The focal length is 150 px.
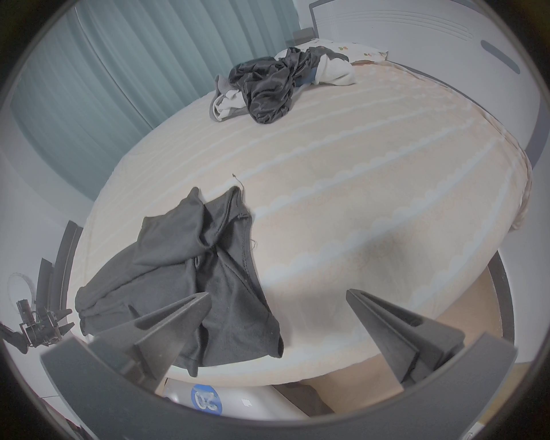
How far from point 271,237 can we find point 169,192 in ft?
0.848

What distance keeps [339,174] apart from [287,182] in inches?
2.64

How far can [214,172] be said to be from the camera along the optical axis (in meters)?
0.249

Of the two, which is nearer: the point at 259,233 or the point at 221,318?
the point at 221,318

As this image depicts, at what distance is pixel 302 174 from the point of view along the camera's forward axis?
18.9 centimetres

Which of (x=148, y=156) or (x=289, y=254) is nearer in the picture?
(x=289, y=254)

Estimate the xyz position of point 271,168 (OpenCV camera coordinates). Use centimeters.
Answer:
(-0.4, -7.7, 21.1)

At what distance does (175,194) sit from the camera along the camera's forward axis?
0.256 meters

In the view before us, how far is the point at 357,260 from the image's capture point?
123 mm

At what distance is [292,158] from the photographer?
0.209 meters

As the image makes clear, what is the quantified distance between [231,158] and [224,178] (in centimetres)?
5.1

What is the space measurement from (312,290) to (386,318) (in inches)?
2.98

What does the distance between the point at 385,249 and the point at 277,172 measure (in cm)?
16.3

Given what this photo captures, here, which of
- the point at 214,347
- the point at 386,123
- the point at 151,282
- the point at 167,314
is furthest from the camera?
the point at 386,123

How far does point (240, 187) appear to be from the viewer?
21.1 centimetres

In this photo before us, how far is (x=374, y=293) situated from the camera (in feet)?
0.347

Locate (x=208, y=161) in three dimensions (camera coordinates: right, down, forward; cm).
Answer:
(-13.4, -12.0, 27.5)

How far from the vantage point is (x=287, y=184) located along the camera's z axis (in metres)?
0.188

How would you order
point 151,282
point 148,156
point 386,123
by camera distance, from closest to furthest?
point 151,282 → point 386,123 → point 148,156

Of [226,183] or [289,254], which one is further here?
[226,183]

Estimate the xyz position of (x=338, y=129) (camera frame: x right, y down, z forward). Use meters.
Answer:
(0.108, -0.156, 0.217)

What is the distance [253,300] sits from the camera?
12.4 cm

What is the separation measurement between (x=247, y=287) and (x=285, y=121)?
0.302 meters
